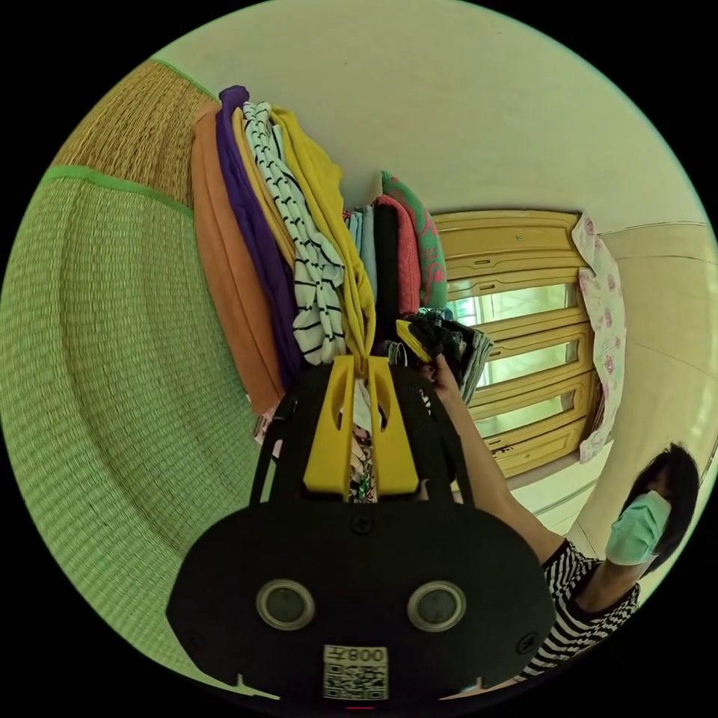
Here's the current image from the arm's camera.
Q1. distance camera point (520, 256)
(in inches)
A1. 56.4 inches from the camera.

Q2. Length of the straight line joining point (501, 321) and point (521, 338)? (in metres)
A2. Best guess: 0.256 metres.

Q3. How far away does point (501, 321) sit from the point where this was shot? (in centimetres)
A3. The camera is 159.8 centimetres from point (501, 321).

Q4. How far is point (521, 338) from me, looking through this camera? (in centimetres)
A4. Its depth is about 156.9 centimetres.

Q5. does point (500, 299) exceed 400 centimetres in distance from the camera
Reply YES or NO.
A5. NO

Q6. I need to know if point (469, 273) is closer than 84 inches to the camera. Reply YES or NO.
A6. YES

